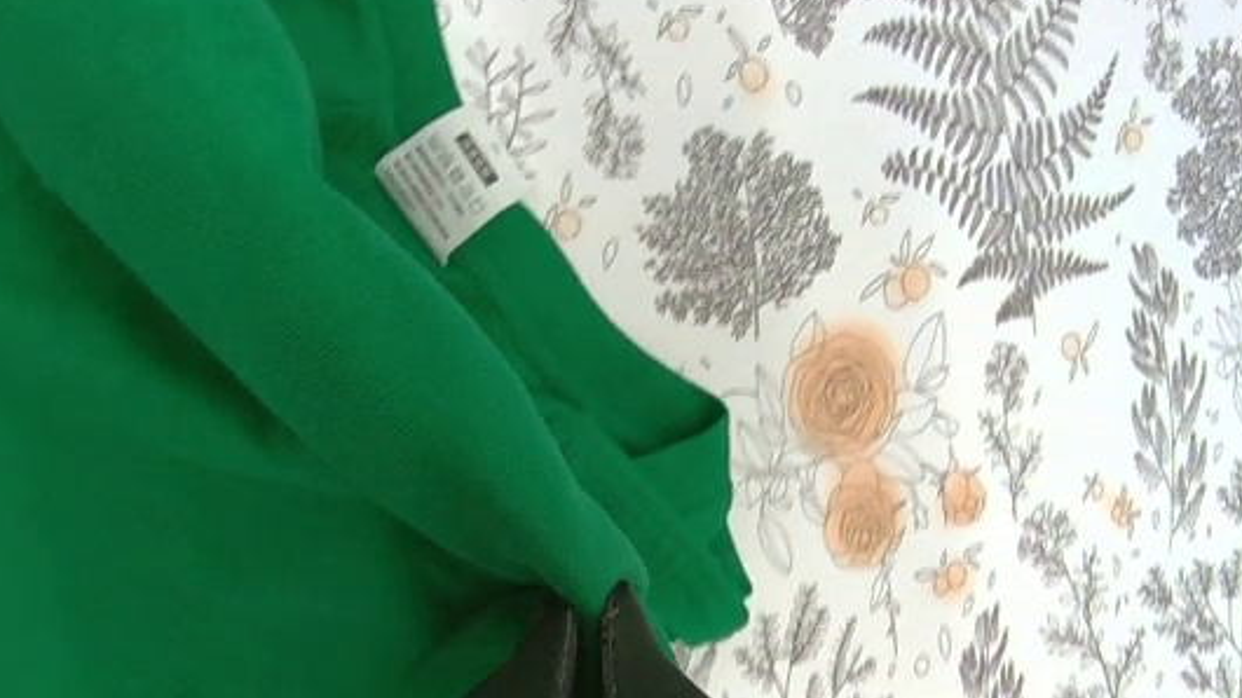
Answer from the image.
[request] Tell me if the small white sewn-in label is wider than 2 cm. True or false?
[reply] True.
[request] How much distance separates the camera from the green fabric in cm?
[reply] Approximately 17.0 cm.
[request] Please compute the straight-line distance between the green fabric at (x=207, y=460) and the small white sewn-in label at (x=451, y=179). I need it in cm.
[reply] Approximately 10.0 cm.
